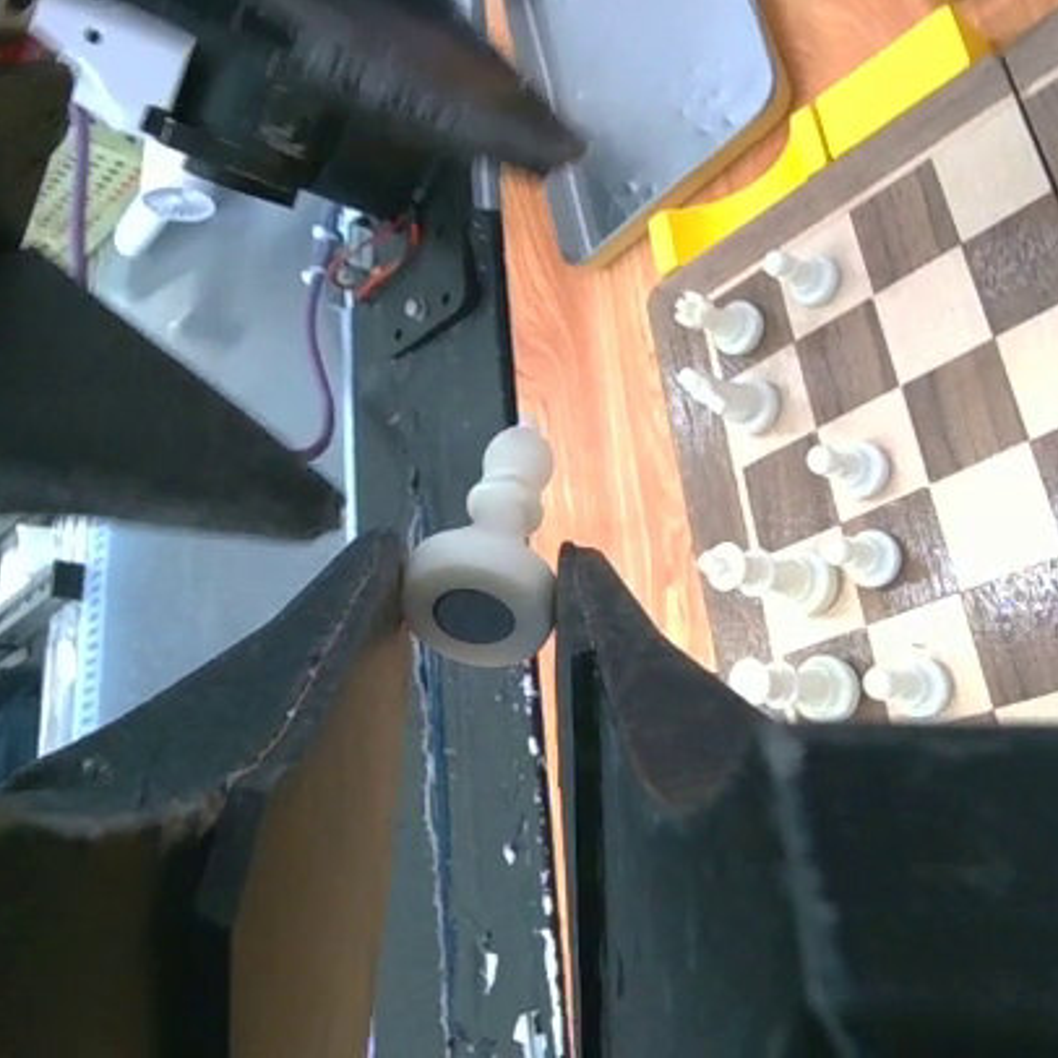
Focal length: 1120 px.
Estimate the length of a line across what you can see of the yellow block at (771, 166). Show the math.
Physical size ≈ 12.7 cm
Edges: (654, 251), (968, 27)
Size in the image = √((968 − 654)² + (251 − 27)²) = 386 px
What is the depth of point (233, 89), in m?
0.48
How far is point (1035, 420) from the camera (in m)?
0.28
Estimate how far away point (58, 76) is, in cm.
18.3
